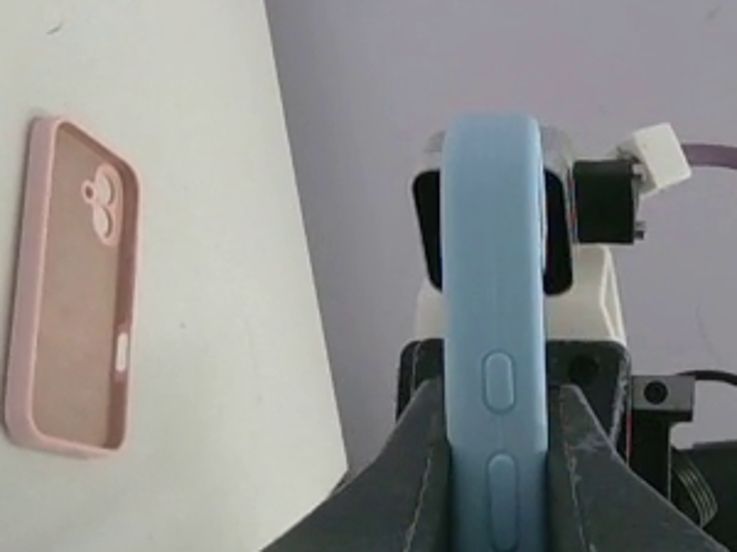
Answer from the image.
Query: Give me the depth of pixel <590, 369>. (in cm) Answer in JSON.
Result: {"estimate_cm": 22.8}
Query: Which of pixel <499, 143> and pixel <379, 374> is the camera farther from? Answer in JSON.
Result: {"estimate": "pixel <379, 374>"}
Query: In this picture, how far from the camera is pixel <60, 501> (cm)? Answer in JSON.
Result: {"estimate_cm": 44.4}
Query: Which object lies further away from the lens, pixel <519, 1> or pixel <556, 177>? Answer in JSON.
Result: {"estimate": "pixel <519, 1>"}
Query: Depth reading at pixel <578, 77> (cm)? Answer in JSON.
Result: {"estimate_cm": 73.6}
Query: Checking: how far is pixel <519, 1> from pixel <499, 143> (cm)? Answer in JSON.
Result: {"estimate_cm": 65.9}
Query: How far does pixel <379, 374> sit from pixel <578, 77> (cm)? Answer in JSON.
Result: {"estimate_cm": 30.1}
